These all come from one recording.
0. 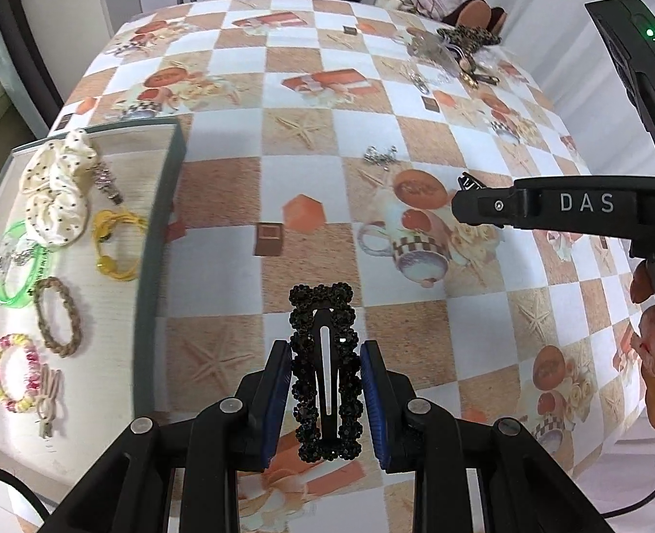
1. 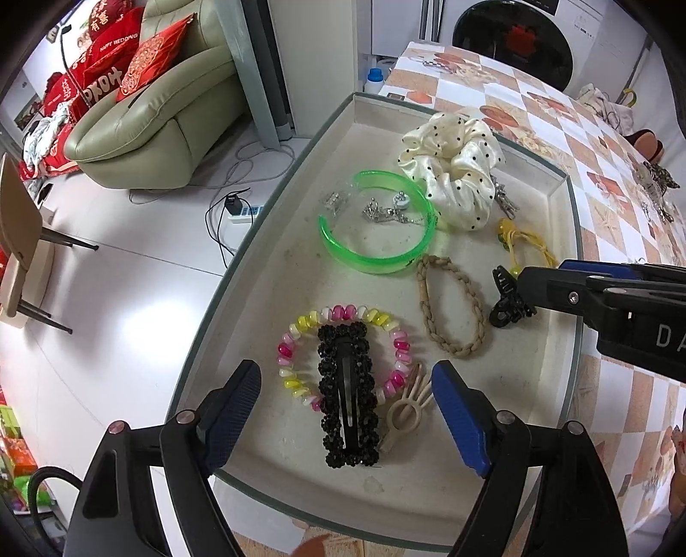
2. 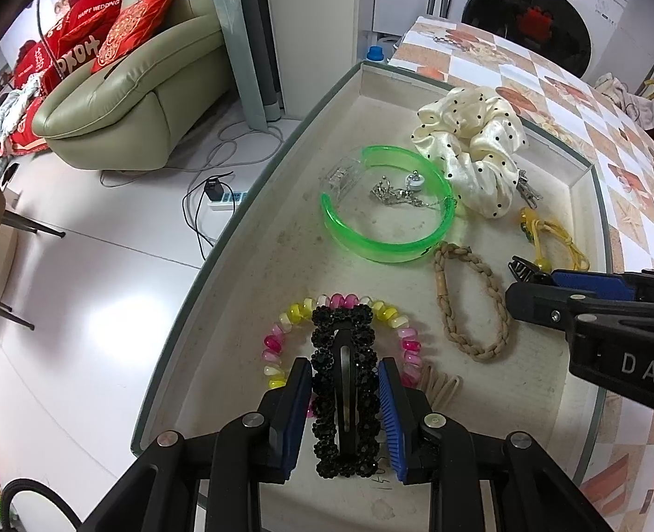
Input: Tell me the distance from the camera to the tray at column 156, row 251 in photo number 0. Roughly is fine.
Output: Its depth is about 172 mm.
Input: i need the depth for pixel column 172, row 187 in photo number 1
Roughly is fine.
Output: About 763 mm from the camera.
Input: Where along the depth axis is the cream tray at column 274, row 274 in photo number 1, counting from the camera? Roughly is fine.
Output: Maybe 167 mm.
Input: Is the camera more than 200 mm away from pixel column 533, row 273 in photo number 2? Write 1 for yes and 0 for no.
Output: 0
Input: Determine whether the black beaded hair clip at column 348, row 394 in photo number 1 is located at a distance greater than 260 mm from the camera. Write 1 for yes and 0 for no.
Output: 0
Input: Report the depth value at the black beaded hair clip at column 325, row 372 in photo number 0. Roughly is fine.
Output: Roughly 117 mm from the viewpoint.
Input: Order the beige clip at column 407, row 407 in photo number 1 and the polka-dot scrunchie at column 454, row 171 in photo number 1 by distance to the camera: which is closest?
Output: The beige clip is nearer the lens.
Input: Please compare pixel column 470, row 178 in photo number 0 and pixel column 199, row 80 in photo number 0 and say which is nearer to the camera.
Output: Should be pixel column 470, row 178 in photo number 0.
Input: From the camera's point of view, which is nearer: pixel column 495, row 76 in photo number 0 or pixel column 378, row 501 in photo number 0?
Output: Pretty sure it's pixel column 378, row 501 in photo number 0.
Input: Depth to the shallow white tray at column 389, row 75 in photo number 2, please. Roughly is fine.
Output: Maybe 188 mm.
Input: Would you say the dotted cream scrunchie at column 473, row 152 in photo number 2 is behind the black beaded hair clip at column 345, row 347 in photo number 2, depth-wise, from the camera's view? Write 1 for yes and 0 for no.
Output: 1
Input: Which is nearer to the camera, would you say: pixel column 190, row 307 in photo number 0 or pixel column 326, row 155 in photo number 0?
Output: Pixel column 190, row 307 in photo number 0 is nearer the lens.
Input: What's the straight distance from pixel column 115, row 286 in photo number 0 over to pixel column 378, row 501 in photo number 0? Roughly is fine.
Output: Estimated: 233 mm.
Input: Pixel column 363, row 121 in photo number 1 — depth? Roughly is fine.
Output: It's roughly 211 mm from the lens.
